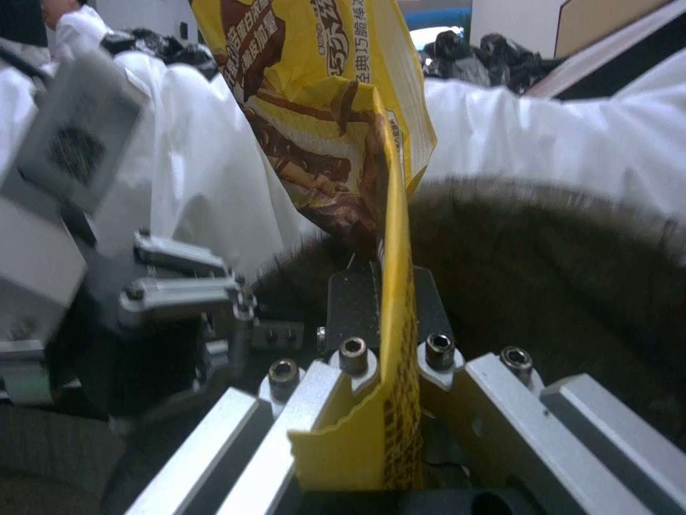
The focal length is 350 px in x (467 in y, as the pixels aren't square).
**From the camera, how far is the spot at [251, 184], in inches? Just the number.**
12.8

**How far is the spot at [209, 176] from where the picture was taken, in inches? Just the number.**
12.5

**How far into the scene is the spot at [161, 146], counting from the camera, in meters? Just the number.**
0.328

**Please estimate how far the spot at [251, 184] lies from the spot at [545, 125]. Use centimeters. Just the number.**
28.8

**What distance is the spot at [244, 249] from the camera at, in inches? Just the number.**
12.8

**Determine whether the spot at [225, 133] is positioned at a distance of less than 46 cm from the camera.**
yes

